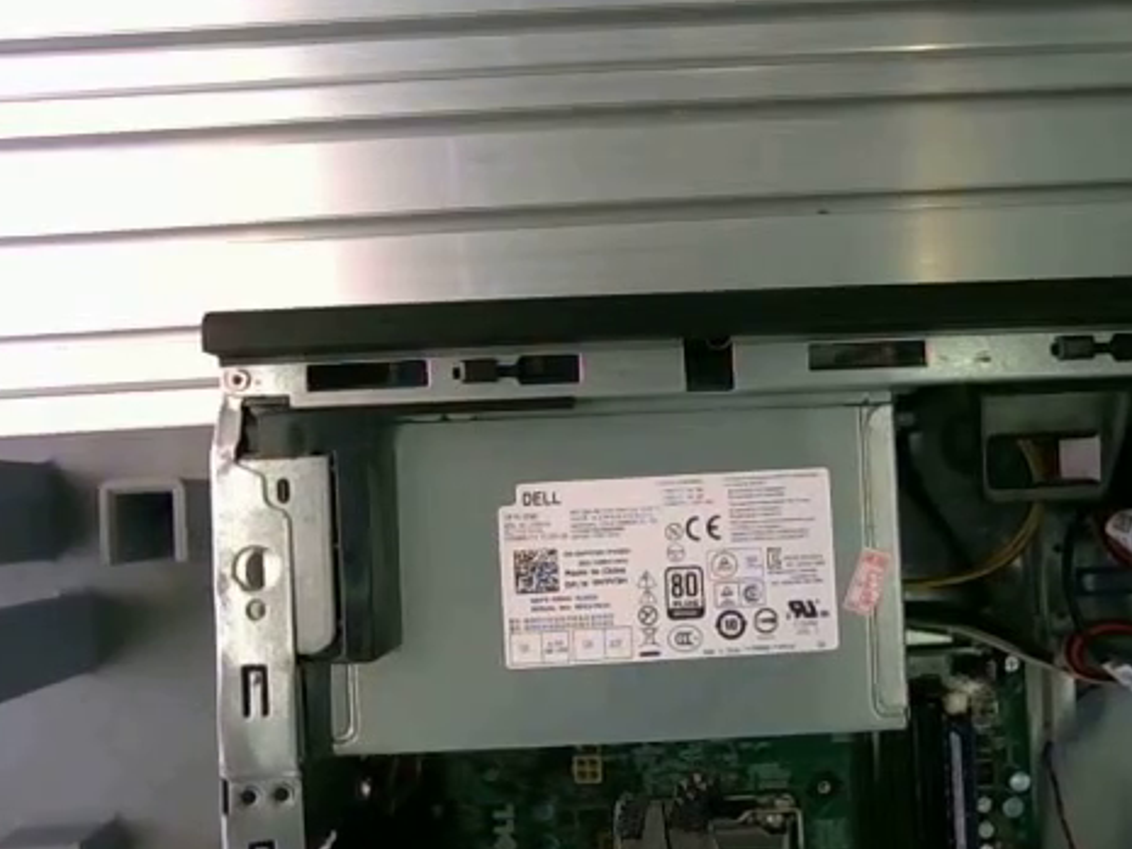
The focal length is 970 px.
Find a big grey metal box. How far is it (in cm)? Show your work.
Pixel: (451, 692)
Edge pixels: (399, 585), (893, 564)
Size in pixels = √((893 − 399)² + (585 − 564)²) = 494 px
True size ≈ 11.4 cm
Distance = focal length × true size / size in pixels = 970 × 11.4 / 494 = 22.4 cm
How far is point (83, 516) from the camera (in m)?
0.371
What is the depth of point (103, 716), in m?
0.368
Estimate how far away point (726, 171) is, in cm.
38.6
